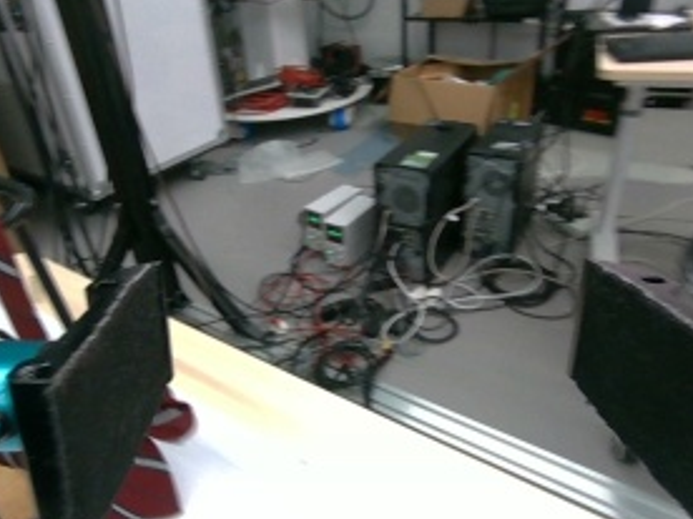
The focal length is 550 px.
Query: The spot at (362, 83) — depth?
Result: 10.2 feet
Query: The spot at (279, 71) — depth?
Result: 9.6 feet
Query: The spot at (202, 13) — depth?
Result: 7.4 feet
